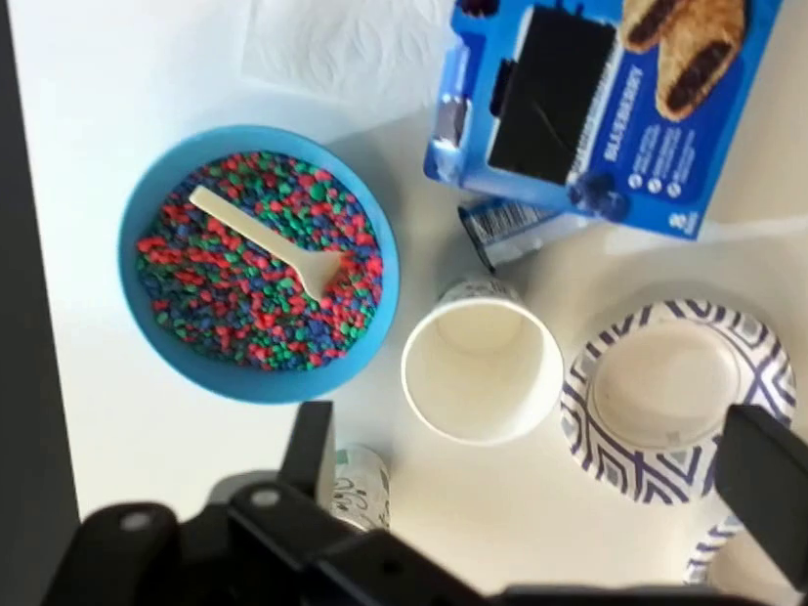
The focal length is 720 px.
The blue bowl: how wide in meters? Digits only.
0.175
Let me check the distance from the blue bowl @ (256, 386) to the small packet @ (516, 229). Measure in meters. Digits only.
0.200
